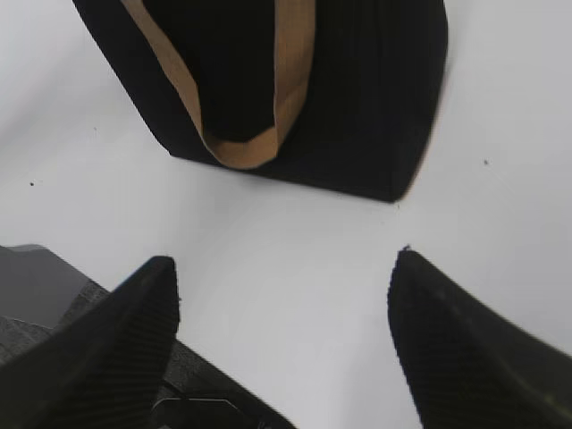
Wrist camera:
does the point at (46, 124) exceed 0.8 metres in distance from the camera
no
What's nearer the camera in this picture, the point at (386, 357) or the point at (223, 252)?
the point at (386, 357)
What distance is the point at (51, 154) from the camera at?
0.506 metres
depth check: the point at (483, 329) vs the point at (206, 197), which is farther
the point at (206, 197)
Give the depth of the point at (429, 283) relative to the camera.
0.098 metres
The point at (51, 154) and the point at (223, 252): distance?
0.263 metres
